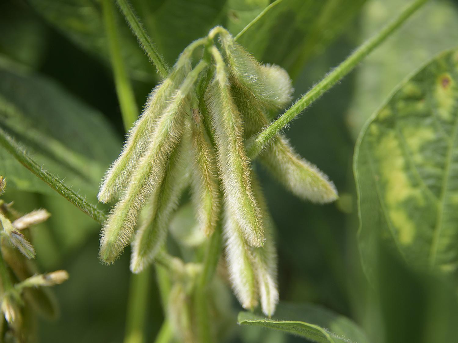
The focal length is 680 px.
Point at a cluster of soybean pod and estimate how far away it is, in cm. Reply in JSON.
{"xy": [208, 164], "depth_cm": 14.1}
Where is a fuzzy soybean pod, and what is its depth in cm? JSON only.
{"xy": [148, 171], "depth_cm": 13.4}
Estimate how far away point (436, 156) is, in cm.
17.7
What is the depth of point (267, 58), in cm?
18.9
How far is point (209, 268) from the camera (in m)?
0.167
